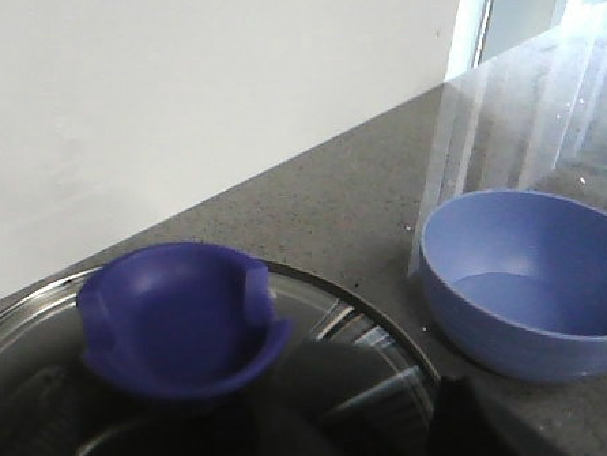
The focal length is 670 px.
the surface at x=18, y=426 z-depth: 85 millimeters
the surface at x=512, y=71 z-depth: 838 millimeters
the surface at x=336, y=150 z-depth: 662 millimeters
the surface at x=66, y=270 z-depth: 484 millimeters
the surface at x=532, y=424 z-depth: 399 millimeters
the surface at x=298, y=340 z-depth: 231 millimeters
